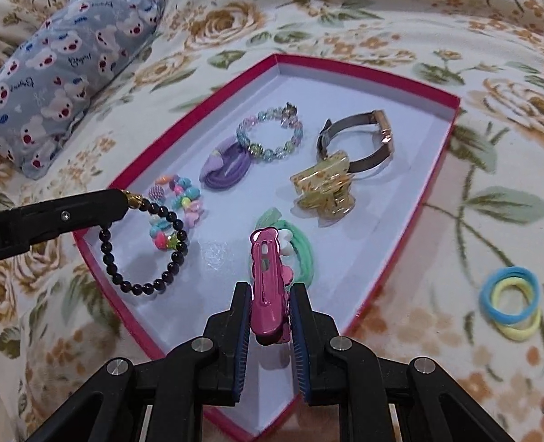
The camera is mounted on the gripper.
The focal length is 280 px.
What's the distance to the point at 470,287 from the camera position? About 4.9 inches
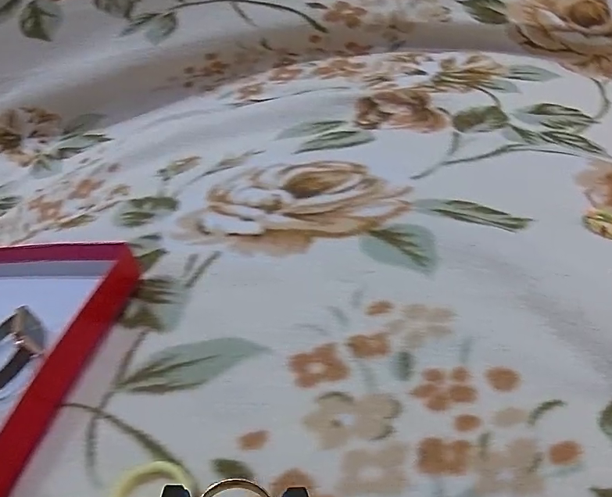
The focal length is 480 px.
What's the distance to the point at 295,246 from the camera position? About 11.4 inches
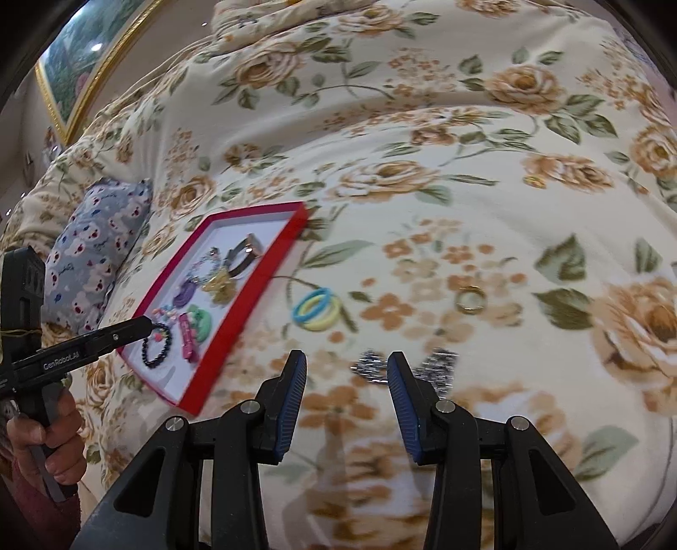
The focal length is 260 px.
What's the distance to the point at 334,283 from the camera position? About 9.7 inches
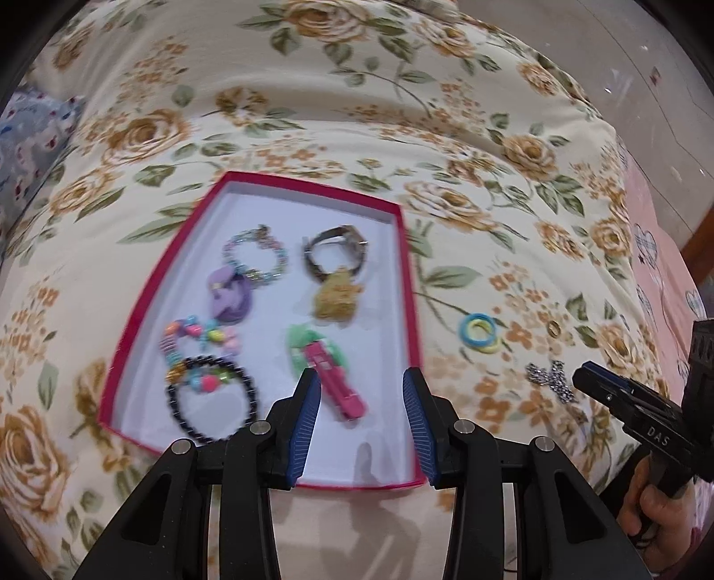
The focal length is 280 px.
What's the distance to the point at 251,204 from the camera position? About 11.0 inches
